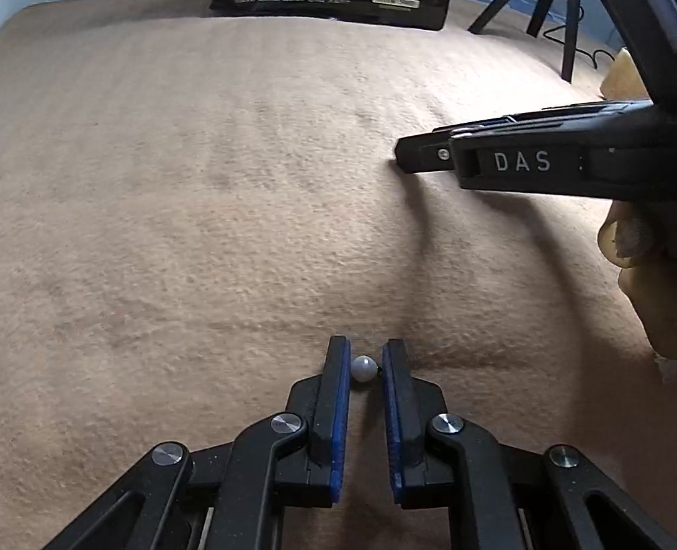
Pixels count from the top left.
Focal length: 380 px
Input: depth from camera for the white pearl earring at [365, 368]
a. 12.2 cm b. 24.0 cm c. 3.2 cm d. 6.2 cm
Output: a
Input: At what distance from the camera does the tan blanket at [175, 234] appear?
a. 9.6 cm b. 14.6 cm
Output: b
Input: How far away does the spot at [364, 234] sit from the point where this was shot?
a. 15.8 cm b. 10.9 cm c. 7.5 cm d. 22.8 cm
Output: a
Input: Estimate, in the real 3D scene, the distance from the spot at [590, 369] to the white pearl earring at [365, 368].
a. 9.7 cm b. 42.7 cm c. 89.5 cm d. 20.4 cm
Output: a
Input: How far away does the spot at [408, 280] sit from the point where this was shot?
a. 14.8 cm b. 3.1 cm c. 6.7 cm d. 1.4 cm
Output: a
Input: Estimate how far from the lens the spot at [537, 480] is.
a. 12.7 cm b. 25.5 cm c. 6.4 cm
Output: c
